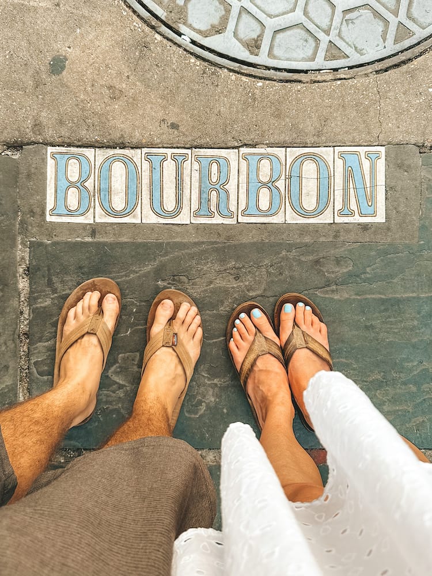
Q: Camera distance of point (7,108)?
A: Roughly 0.994 m
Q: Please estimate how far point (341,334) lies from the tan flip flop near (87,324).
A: Roughly 0.498 m
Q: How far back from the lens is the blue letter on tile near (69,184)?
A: Roughly 0.993 m
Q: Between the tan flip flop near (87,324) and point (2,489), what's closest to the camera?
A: Point (2,489)
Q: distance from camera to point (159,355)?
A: Roughly 0.996 m
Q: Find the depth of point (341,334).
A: Roughly 1.009 m
